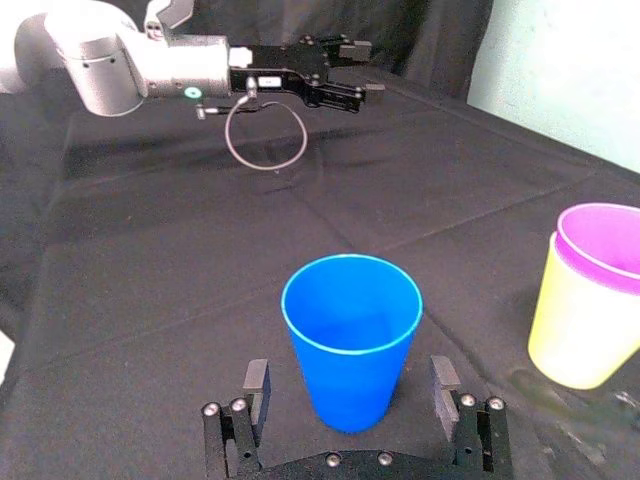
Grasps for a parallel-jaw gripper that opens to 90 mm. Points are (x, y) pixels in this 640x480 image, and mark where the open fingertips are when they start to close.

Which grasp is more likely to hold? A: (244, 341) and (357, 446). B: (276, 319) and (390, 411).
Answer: B

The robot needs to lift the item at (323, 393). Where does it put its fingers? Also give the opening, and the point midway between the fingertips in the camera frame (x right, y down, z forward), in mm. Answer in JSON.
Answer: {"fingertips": [[266, 338], [438, 342]], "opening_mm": 86, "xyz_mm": [14, 47, 197]}

